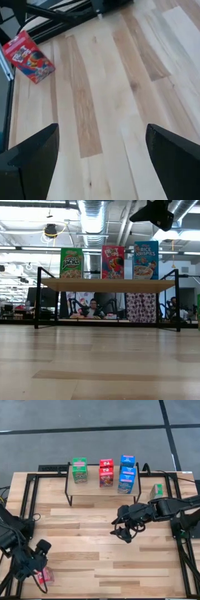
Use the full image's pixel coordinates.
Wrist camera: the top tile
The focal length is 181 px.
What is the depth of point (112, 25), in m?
0.495
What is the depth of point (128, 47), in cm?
43.7
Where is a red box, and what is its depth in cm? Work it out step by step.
Position in the image: (28, 56)
Endpoints: (12, 40), (43, 78)
Span in pixels = √((43 − 12)² + (78 − 40)²) = 49 px
Actual span ≈ 12.2 cm
Depth = focal length × actual span / span in pixels = 181 × 12.2 / 49 = 45.1 cm
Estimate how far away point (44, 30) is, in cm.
60.2
